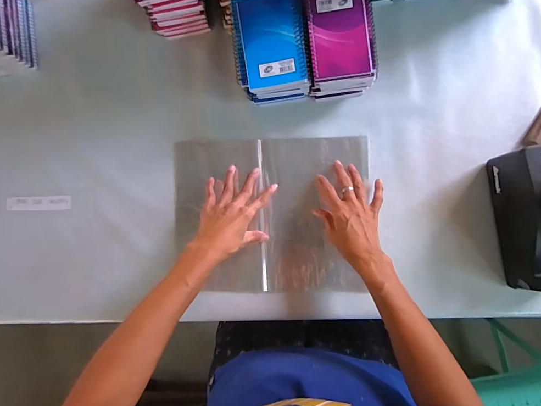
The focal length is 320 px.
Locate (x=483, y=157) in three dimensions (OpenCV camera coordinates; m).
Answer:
(0.343, -0.073, 0.517)

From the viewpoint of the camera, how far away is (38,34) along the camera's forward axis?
600 mm

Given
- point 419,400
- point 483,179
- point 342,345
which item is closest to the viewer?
point 419,400

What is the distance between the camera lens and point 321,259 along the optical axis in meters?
0.538

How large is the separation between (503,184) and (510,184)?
0.015 metres

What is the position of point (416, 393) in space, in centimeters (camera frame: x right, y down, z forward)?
(16.9, 22.1, 36.8)

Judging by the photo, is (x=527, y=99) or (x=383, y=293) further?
(x=527, y=99)

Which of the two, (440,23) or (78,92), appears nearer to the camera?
(440,23)

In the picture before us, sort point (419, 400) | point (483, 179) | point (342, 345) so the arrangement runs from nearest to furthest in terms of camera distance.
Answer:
point (419, 400) < point (483, 179) < point (342, 345)

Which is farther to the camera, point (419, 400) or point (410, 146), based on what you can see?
point (410, 146)

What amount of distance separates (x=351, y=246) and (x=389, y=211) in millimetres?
129

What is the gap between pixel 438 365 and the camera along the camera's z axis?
0.363 meters

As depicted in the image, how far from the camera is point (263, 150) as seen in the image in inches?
21.78

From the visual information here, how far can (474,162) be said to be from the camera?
518 mm

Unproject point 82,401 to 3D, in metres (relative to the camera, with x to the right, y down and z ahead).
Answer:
(-0.186, 0.196, 0.314)

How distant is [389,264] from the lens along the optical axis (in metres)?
0.438

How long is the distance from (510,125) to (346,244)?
1.128ft

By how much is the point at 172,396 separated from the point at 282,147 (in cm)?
122.8

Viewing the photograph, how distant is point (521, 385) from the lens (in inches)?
28.06

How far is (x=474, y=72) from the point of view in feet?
1.764

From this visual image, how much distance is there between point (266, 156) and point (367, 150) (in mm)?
170

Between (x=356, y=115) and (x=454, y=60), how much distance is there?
0.185m

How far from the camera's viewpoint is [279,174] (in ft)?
1.784
